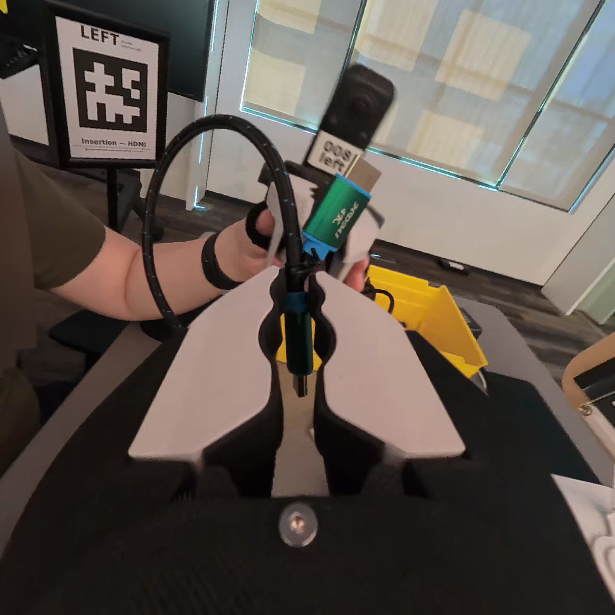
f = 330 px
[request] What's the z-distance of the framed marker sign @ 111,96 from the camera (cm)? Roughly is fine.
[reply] 72cm or so.
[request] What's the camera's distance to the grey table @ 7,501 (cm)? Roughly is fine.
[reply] Its depth is about 28cm.
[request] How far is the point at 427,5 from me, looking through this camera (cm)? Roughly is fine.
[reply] Looks like 217cm.
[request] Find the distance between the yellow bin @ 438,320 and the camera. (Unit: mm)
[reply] The yellow bin @ 438,320 sits about 602mm away.
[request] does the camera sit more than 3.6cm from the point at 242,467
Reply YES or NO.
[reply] YES.
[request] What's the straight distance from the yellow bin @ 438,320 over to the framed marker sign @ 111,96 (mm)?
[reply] It's about 849mm.
